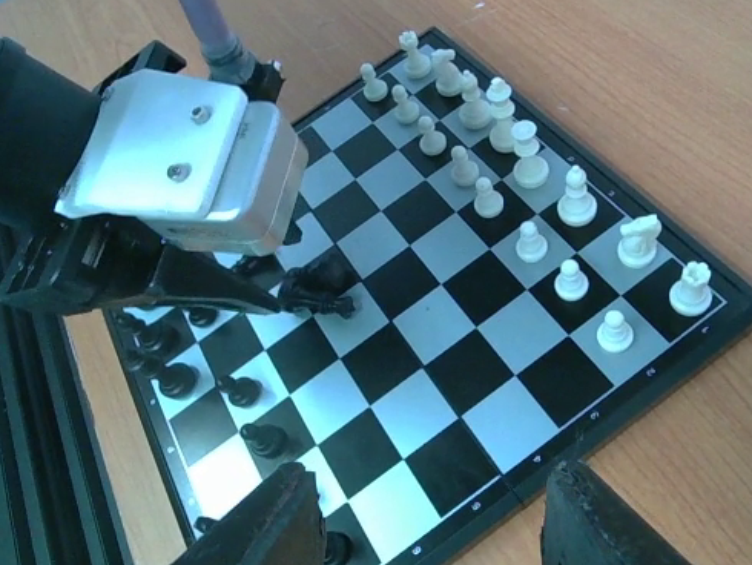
Prompt: What distance along the pointing axis separates the jaws from the board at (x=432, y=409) (millimeters)? No need to be exact. Number only.
Response: 158

Prompt: Would the gripper have to move left or right to meet the tiny black chess pawn at (x=175, y=378)?
Response: left

Prompt: What's the approach distance from the fingertips to the tiny black chess pawn at (x=175, y=378) (millimeters)? No need to be exact. Number only.
Response: 190

